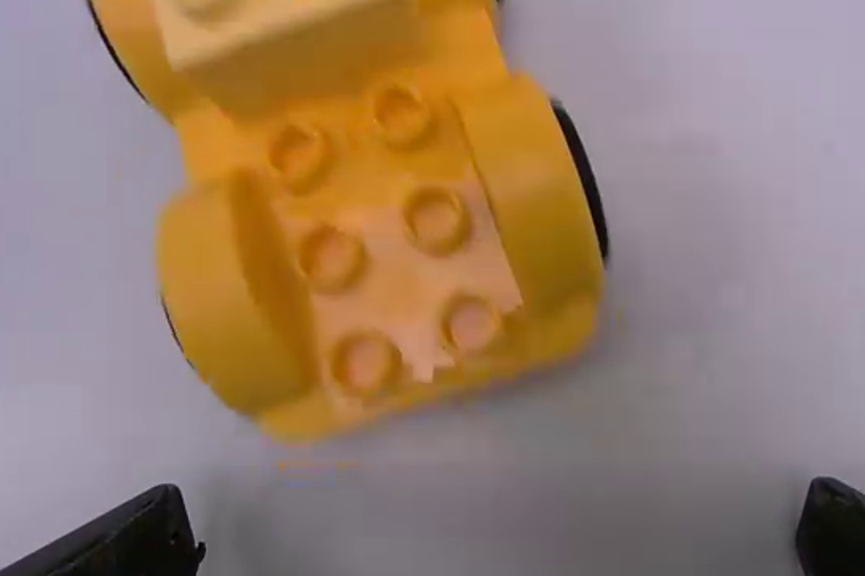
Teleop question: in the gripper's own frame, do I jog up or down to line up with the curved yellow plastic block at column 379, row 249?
Up.
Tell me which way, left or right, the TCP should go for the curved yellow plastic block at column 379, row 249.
Left.
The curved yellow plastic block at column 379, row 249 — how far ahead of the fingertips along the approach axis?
Approx. 1.3 cm.
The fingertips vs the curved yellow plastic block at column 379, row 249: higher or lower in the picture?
Lower.
